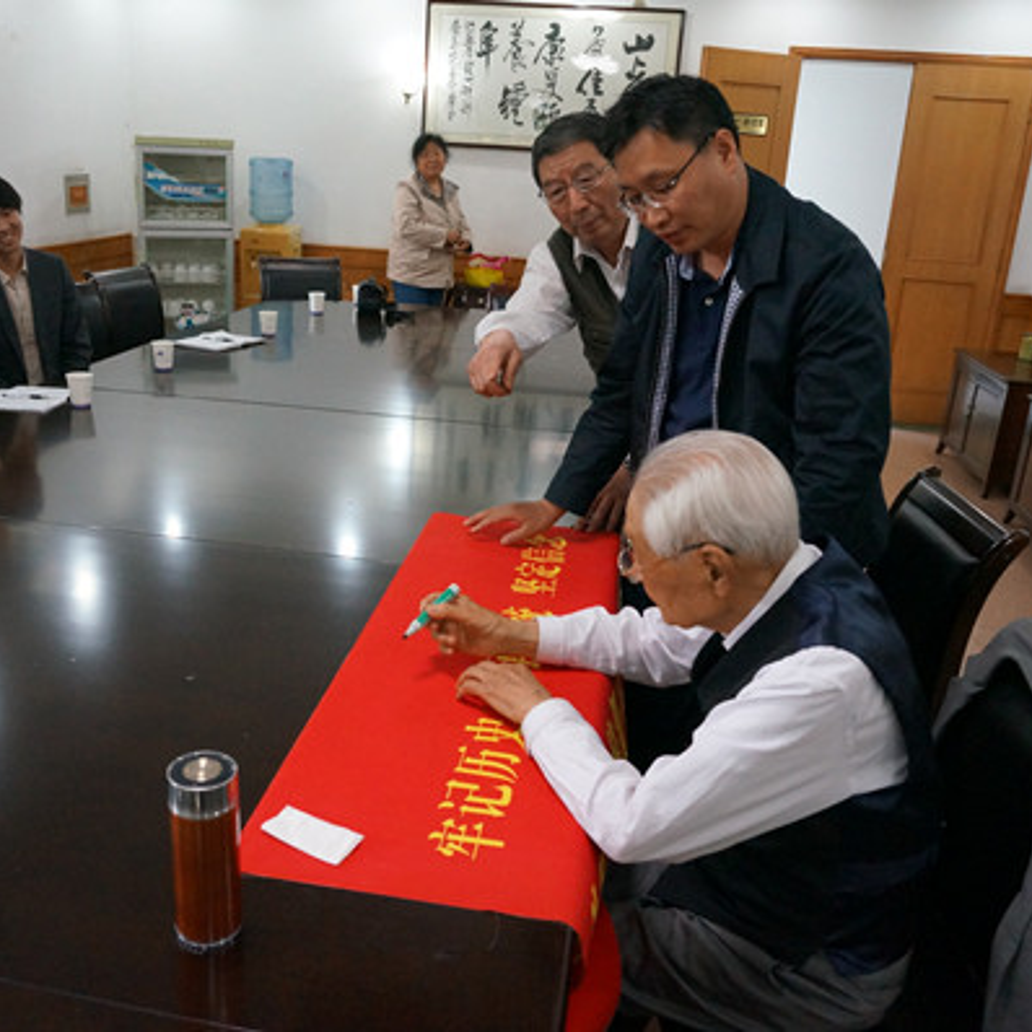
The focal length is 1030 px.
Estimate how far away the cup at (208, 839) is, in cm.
99.4
